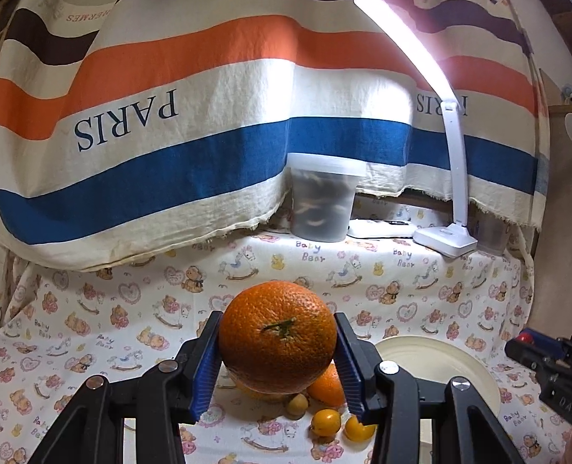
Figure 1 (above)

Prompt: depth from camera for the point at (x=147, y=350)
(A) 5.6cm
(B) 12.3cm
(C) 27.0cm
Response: C

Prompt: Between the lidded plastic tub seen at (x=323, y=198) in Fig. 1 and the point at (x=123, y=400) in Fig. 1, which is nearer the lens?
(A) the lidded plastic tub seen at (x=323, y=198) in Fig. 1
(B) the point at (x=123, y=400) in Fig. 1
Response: B

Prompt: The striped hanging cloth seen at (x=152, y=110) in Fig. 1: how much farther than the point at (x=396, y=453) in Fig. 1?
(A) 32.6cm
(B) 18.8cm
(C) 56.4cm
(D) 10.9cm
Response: B

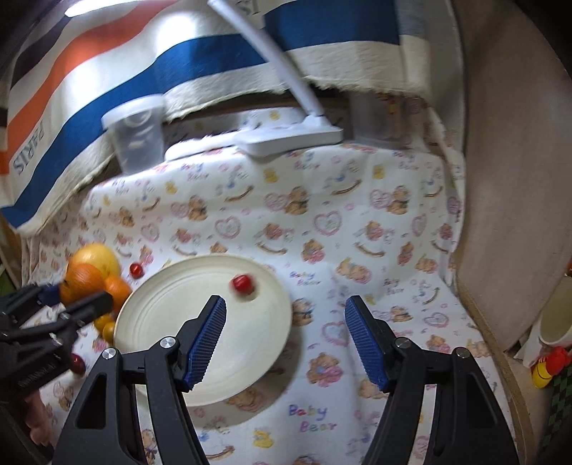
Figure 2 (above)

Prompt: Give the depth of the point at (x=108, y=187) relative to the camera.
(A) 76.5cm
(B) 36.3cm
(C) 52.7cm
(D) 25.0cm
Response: D

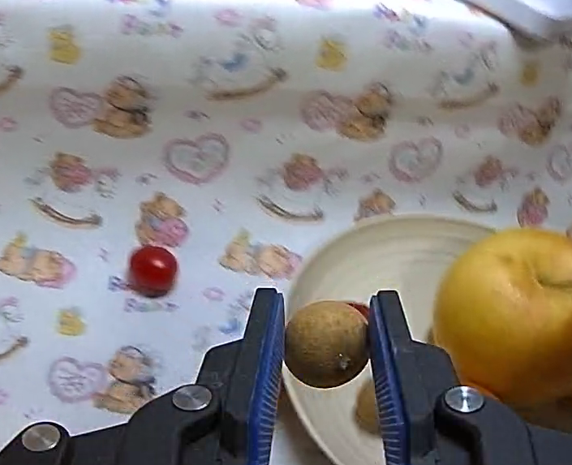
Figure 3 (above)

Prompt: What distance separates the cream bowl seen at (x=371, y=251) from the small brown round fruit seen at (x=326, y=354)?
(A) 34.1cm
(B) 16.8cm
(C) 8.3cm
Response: B

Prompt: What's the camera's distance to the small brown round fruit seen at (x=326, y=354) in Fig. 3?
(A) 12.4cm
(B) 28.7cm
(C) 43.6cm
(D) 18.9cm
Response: A

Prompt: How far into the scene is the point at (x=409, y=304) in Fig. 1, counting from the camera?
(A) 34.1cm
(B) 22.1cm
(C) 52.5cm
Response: A

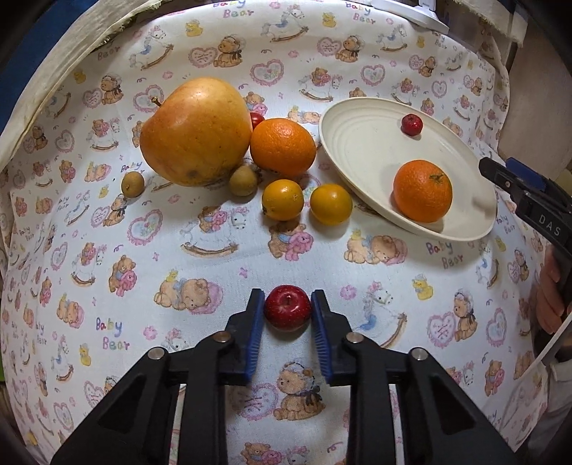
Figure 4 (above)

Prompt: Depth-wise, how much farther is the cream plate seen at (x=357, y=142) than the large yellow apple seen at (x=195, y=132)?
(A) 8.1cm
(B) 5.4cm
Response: A

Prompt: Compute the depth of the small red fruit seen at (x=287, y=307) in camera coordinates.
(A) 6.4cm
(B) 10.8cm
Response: B

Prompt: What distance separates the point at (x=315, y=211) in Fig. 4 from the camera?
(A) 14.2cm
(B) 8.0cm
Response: A

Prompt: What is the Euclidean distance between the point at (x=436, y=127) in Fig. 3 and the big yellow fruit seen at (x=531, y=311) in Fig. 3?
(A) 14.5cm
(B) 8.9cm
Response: A

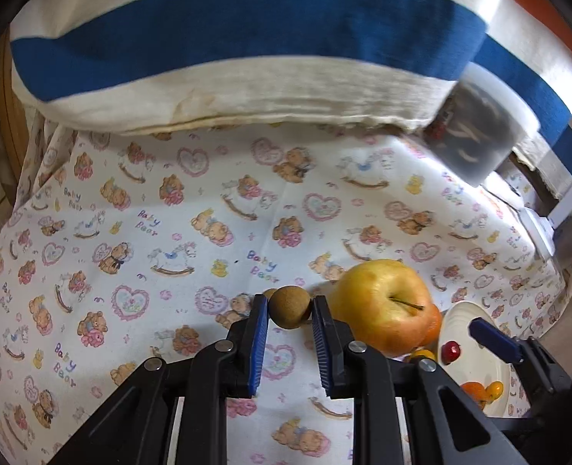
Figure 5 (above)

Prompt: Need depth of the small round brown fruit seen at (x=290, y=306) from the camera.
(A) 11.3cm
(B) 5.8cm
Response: A

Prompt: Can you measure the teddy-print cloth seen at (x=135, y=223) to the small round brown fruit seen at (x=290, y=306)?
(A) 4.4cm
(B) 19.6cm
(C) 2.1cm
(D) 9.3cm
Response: B

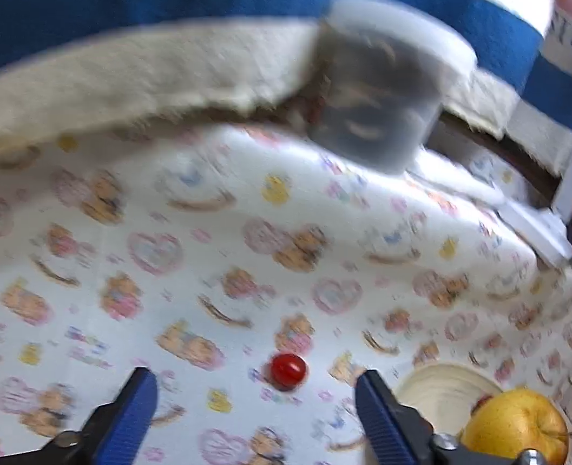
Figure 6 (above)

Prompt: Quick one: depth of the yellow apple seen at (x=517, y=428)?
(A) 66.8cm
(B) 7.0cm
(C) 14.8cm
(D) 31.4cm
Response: C

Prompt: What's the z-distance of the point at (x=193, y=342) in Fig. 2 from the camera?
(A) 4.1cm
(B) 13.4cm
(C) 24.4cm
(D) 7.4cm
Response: D

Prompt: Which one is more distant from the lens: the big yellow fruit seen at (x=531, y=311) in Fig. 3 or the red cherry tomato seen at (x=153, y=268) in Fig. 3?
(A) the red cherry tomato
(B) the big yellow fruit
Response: A

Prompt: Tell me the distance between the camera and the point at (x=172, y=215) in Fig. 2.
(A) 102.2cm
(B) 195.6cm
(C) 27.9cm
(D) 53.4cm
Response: C

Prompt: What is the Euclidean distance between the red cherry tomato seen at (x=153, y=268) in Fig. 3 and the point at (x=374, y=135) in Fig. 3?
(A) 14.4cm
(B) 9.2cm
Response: A

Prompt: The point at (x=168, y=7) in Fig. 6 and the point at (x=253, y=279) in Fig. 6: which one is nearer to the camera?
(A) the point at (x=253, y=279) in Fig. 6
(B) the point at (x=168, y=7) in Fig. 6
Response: B

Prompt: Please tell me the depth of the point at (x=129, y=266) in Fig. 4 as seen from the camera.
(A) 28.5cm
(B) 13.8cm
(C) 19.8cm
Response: B

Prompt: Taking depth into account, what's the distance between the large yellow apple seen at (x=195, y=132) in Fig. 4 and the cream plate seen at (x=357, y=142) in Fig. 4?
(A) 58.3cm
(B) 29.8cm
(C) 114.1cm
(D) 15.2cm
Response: D

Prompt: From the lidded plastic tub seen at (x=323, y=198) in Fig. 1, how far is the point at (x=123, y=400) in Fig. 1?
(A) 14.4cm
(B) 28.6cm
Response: B

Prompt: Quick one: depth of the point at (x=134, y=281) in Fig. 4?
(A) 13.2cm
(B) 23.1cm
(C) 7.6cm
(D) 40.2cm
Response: A

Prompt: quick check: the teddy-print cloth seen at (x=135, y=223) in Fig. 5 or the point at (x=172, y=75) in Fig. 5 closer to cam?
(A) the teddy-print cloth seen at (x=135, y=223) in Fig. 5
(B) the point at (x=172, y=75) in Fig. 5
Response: B

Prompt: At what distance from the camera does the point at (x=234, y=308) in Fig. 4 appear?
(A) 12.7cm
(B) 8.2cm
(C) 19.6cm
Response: A

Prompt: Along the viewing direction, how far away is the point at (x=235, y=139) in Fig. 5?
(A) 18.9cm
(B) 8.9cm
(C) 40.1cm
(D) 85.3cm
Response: A

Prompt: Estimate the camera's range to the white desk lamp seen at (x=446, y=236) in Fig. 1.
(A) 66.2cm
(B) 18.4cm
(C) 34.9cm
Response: C

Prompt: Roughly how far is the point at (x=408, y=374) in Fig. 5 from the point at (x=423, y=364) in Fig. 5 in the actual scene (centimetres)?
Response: 0.6cm

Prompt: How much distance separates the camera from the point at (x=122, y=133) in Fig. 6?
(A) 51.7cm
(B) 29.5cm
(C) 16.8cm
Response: C

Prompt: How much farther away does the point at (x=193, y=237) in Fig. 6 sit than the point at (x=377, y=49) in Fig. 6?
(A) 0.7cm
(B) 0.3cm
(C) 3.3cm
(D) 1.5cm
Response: C

